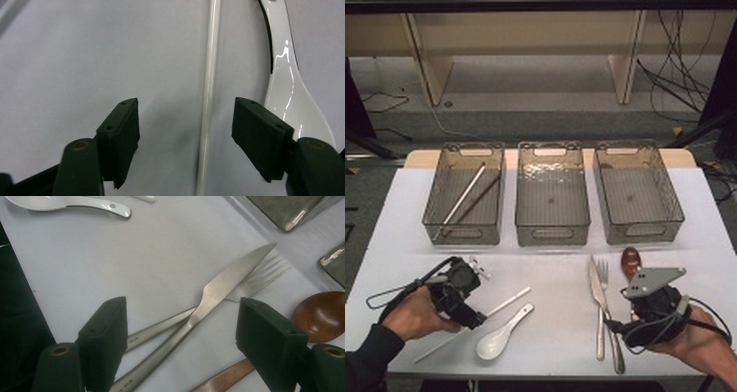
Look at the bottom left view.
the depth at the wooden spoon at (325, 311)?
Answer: about 0.189m
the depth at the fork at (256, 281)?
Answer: about 0.211m
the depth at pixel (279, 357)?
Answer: about 0.072m
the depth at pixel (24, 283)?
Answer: about 0.231m
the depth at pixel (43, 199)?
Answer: about 0.217m
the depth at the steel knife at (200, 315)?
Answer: about 0.186m
